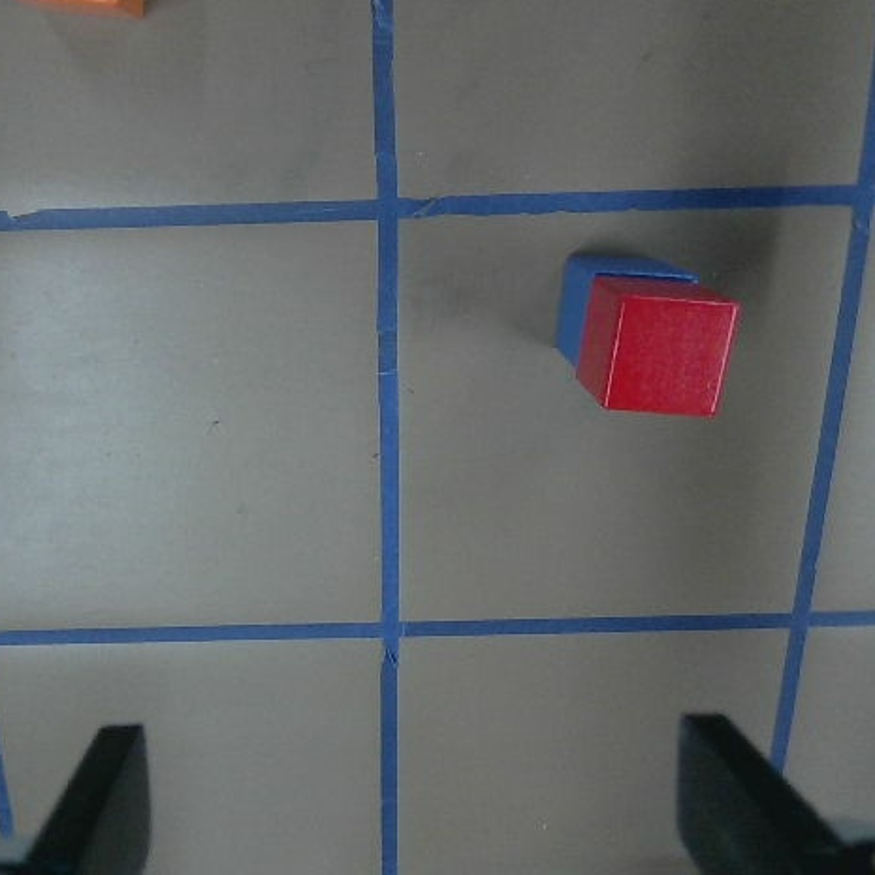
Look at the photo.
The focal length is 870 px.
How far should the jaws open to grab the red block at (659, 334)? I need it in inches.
2.4

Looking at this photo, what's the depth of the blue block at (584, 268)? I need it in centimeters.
41.2

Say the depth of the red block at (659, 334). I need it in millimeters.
358

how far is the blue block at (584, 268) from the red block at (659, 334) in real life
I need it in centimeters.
6.8

